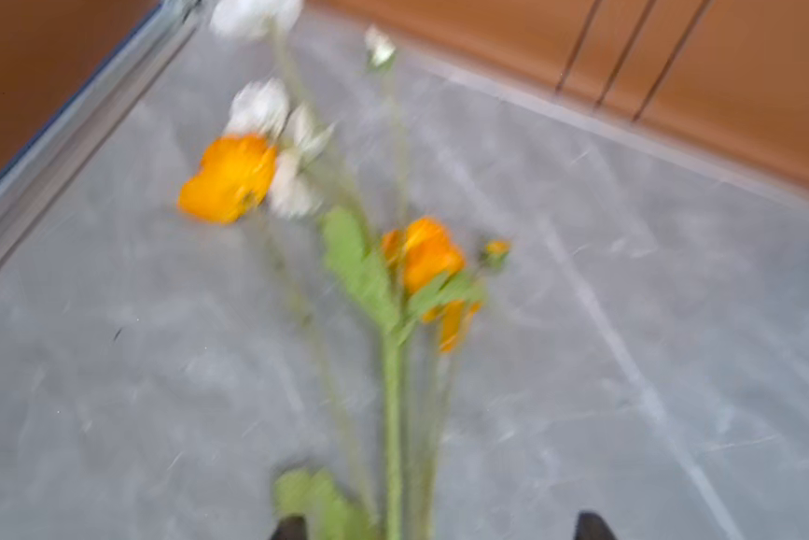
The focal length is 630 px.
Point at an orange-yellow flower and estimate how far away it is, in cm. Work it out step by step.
Location: (232, 182)
Opposite edges: (205, 221), (259, 136)
Span in pixels = sqrt((259 - 205)^2 + (221 - 136)^2) = 101 px
Real span: about 5.8 cm
Depth = focal length * real span / span in pixels = 630 * 5.8 / 101 = 36.2 cm
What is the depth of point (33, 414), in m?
0.317
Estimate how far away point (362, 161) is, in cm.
45.0
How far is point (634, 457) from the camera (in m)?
0.363
